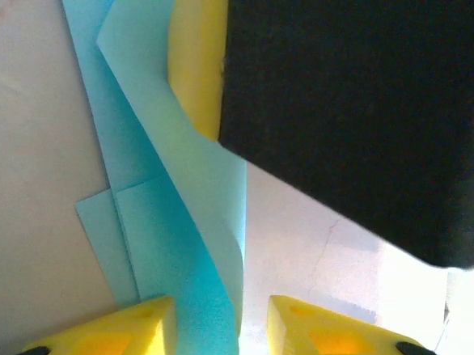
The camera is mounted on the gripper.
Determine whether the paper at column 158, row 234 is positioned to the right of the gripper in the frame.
No.
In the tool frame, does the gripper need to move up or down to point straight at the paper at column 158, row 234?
Up.
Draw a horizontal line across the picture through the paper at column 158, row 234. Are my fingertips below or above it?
Below.
